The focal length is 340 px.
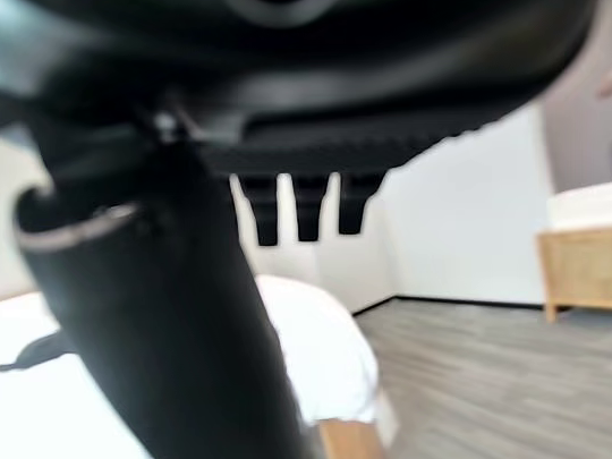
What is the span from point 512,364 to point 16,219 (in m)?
1.59

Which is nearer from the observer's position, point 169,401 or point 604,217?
point 169,401

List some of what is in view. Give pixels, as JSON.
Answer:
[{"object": "bed", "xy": [322, 351]}]

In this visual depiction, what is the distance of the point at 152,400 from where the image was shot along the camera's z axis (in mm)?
69

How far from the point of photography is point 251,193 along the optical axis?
12.3cm

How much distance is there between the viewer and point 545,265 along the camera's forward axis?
1.74 metres

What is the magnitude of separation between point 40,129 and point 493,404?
1.38m

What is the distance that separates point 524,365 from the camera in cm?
127.3

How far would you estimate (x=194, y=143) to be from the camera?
6.4 cm

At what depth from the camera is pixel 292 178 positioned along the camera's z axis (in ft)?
0.41

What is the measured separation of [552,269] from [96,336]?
2.10 meters

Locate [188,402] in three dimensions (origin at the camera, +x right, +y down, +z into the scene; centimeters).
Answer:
(-2.5, 3.7, 7.1)

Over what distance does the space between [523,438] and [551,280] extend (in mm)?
1071

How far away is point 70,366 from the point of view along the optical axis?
0.67 meters

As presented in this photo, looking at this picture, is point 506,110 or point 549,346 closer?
point 506,110

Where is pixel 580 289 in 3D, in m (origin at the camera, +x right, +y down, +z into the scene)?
(1.323, 0.290, 1.619)

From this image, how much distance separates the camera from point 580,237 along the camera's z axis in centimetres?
158.5
